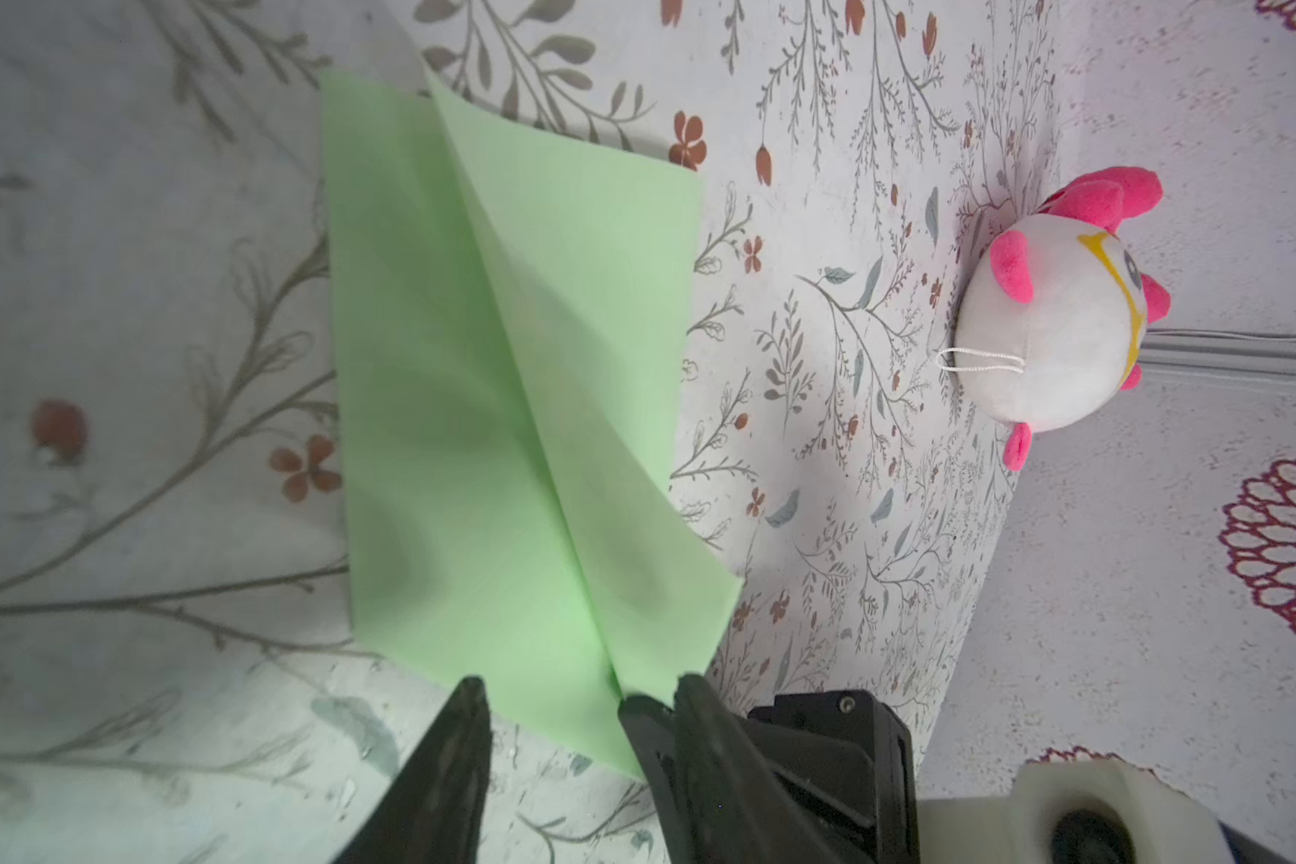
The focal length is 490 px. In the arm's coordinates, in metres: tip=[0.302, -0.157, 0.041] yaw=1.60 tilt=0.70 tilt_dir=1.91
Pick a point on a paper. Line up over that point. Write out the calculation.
Paper: pixel (534, 572)
Going straight down, the gripper lands at: (485, 605)
Gap right in the image ≈ 0.014 m
Gap up in the image ≈ 0.003 m
Image right, in the arm's axes = (cos(yaw), sin(yaw)) = (cos(1.60), sin(1.60)) = (-0.029, 1.000)
Image up, in the arm's axes = (-sin(yaw), cos(yaw)) = (-1.000, -0.029)
Move = gap right × image right + gap up × image up = 0.014 × (-0.029, 1.000) + 0.003 × (-1.000, -0.029) = (-0.003, 0.014) m
Goal = tip + move = (0.302, -0.157) + (-0.003, 0.014) = (0.299, -0.143) m
Distance to move = √((-0.003)² + 0.014²) = 0.014 m
Lined up already (within 0.02 m)? 0.014 < 0.02, so yes
